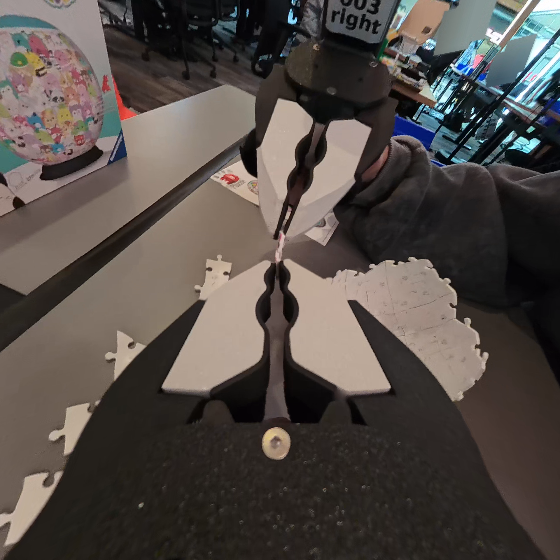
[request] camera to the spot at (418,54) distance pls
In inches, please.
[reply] The spot at (418,54) sits about 88.5 in away.
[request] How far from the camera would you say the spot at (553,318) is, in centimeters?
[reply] About 35.5 cm.
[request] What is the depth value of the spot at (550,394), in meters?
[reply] That's 0.309 m.
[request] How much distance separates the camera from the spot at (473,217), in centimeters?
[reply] Estimated at 33.8 cm.
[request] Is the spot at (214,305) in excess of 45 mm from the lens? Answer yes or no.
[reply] Yes.
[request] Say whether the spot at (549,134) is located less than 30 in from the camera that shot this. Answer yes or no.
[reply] No.
